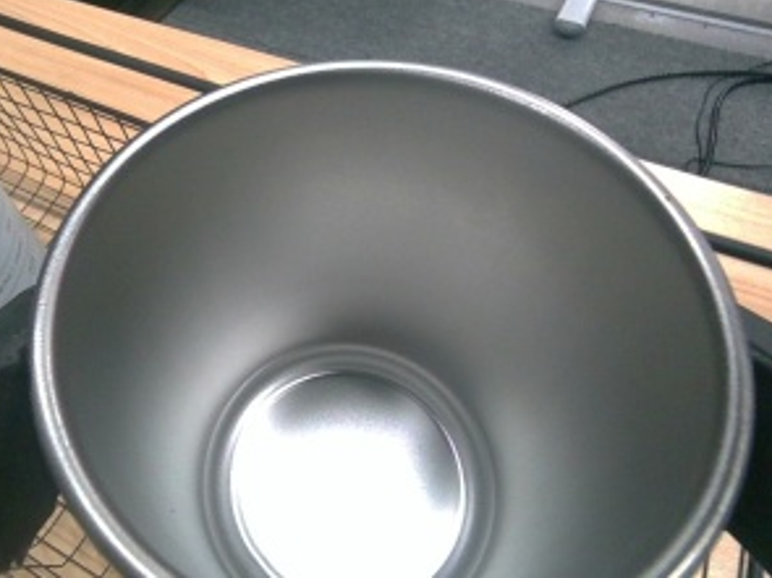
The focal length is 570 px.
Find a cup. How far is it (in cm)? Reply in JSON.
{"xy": [386, 343], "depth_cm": 11.4}
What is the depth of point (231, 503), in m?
0.101
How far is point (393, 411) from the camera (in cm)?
11.3
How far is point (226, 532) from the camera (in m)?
0.097
